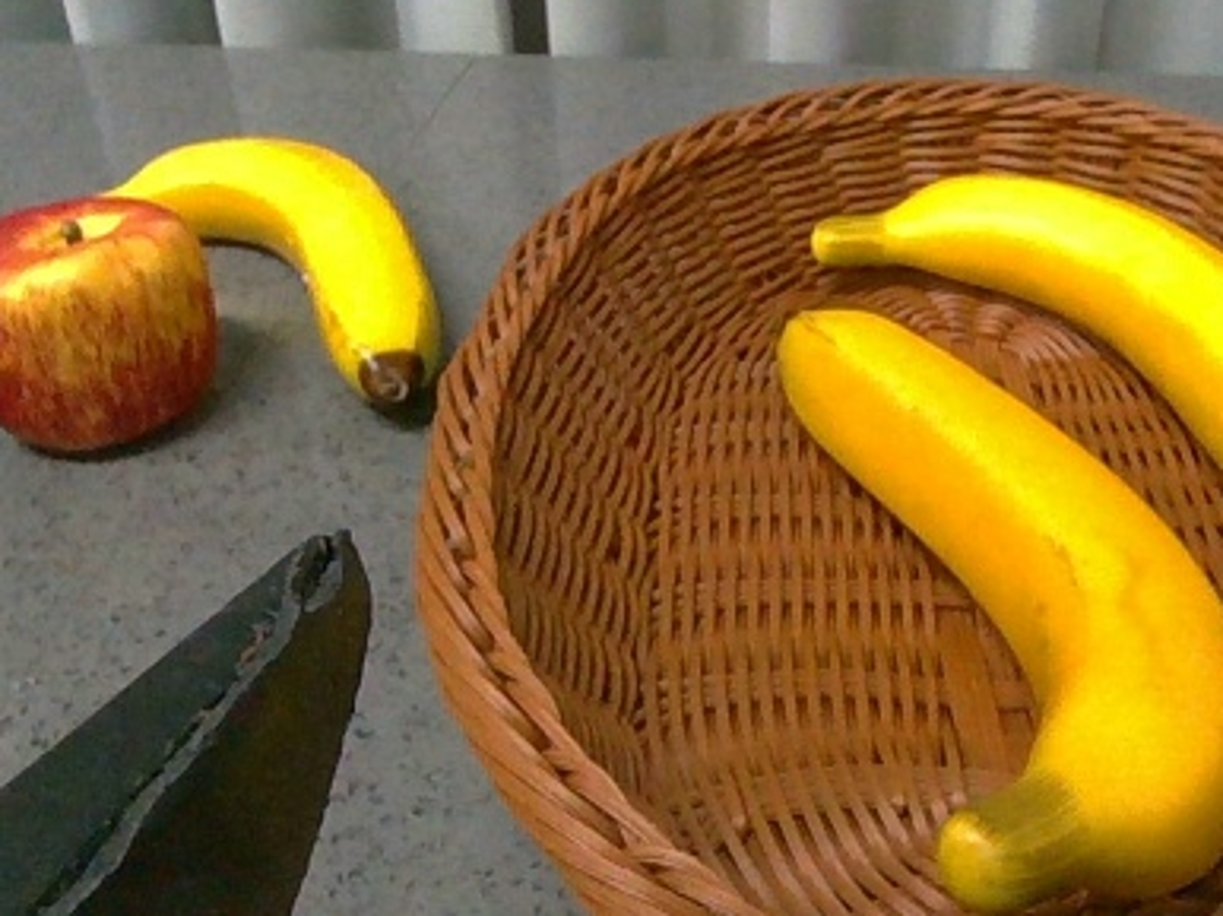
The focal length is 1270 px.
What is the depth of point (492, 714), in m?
0.193
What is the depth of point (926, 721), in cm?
26.2
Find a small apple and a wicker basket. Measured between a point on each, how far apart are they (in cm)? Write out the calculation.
Small apple: at (83, 293), depth ≈ 33.7 cm
Wicker basket: at (717, 679), depth ≈ 26.9 cm
Gap across the image ≈ 19.0 cm
Depth gap = 33.7 − 26.9 = 6.8 cm
Distance = √(gap across the image² + depth gap²) = √(19.0² + 6.8²) = 20.2 cm
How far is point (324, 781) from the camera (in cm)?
9.4
